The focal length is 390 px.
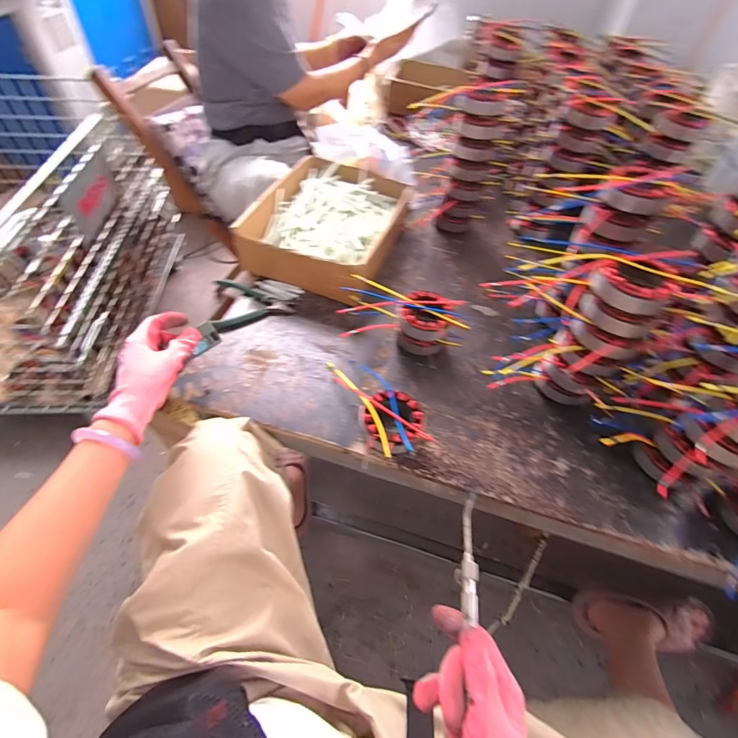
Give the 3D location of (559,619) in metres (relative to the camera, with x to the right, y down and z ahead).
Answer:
(0.438, 0.577, 0.890)

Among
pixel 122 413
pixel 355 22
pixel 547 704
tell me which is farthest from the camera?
pixel 355 22

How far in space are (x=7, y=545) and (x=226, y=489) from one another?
0.184 m

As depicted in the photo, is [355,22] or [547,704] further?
[355,22]

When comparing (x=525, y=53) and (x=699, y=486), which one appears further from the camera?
(x=525, y=53)

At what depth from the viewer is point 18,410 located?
3.362 feet

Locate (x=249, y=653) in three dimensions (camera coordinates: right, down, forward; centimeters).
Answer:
(-12.8, 30.3, 41.2)

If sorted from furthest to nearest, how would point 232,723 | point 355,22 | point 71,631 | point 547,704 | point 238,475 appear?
point 355,22
point 71,631
point 547,704
point 238,475
point 232,723

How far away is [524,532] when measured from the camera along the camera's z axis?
1.004 m

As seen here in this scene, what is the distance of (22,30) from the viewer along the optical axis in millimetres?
1300

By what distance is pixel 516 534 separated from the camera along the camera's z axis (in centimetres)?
101.7

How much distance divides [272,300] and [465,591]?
0.532 m

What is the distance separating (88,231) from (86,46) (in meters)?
1.140

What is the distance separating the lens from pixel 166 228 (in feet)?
4.431

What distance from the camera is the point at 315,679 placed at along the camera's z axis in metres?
0.427

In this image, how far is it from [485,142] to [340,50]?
2.152 ft

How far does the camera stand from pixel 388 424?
0.528m

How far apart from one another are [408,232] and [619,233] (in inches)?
16.84

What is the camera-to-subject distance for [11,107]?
1.093 meters

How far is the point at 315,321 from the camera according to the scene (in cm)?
66.6

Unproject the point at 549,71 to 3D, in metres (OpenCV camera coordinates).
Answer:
(0.375, -0.620, 0.804)

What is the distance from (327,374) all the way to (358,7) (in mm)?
1783

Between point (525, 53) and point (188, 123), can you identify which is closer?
point (525, 53)
